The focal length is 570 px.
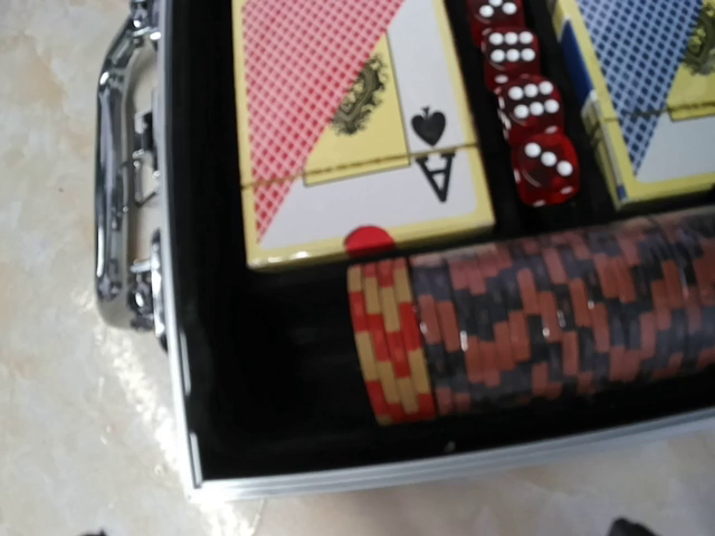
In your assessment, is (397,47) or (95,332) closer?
(397,47)

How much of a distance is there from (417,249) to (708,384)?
7.7 centimetres

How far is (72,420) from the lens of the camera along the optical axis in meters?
0.175

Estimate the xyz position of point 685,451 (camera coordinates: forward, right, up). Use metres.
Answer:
(0.140, 0.092, -0.051)

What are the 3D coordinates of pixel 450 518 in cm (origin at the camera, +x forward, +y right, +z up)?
(14.8, 2.7, -6.9)

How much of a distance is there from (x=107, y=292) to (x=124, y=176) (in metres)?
0.042

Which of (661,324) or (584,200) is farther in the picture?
(584,200)

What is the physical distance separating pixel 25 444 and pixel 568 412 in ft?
0.568

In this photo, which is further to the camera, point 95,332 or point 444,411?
point 95,332

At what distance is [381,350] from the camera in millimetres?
117

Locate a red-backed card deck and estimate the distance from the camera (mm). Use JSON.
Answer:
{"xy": [358, 145], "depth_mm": 149}

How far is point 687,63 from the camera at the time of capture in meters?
0.137

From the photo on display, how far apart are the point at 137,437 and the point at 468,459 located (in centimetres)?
10.6

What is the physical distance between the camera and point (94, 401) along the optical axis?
0.175 m

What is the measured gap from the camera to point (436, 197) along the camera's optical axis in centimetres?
14.2

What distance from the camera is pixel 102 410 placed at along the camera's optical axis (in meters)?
0.174

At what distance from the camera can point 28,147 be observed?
0.205 meters

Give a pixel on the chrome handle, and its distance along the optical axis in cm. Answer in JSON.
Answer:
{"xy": [118, 189], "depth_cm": 18.4}

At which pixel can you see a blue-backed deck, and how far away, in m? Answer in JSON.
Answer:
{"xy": [648, 101], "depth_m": 0.137}

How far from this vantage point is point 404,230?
0.142 m
